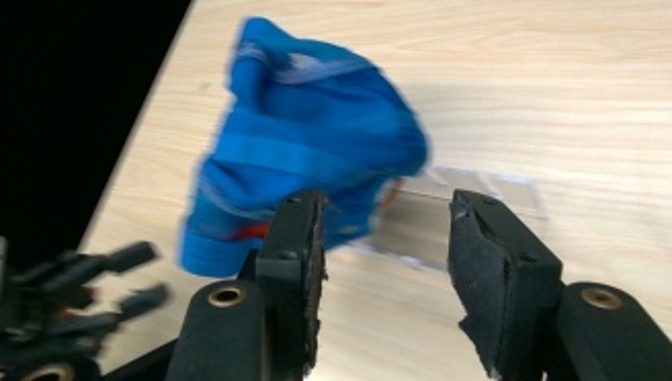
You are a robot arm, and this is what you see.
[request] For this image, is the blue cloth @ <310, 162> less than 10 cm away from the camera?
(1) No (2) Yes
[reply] 1
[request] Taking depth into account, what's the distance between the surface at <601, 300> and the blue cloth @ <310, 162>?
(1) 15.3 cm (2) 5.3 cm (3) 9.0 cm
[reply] 1
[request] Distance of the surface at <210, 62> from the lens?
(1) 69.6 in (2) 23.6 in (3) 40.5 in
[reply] 2
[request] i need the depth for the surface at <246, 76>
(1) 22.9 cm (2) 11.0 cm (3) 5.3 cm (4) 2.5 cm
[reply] 1
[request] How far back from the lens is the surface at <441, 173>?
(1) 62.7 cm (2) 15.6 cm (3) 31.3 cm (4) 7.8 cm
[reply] 3
